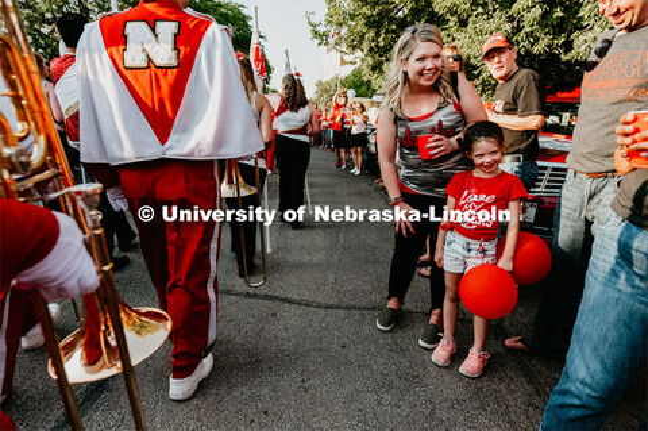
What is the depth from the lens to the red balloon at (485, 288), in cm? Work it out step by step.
Edges: (458, 291), (518, 291)
Real span across the view ≈ 31.9 cm
Span in the image = 518 − 458 = 60 px
Focal length ≈ 360 px
Depth = focal length × real span / span in the image = 360 × 31.9 / 60 = 191.4 cm
